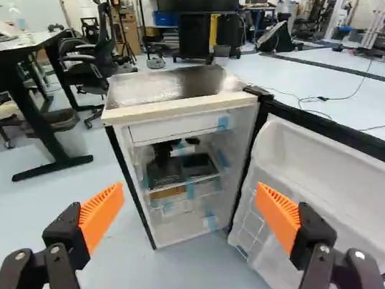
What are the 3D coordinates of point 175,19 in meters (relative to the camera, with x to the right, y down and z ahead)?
(-0.392, -2.914, 4.018)

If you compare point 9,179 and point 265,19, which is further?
point 265,19

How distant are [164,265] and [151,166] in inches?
19.60

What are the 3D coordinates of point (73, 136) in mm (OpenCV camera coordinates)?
(-955, -65, 1356)

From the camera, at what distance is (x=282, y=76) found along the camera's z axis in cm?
333.5

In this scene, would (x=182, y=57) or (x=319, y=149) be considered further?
(x=182, y=57)

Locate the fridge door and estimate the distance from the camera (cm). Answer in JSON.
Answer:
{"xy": [321, 159], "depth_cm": 41.4}

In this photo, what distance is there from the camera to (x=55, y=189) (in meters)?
1.205

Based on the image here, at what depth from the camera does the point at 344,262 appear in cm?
9.9

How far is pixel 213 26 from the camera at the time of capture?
3960mm

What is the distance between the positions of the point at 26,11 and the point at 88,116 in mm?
3372

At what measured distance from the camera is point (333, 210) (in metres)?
0.399

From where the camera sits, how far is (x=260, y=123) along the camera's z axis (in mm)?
528

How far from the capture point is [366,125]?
75.50 inches

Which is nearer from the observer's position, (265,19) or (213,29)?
(213,29)

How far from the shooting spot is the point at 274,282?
69.1cm

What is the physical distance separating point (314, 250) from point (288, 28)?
6.029 meters

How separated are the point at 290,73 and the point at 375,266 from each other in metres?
4.148
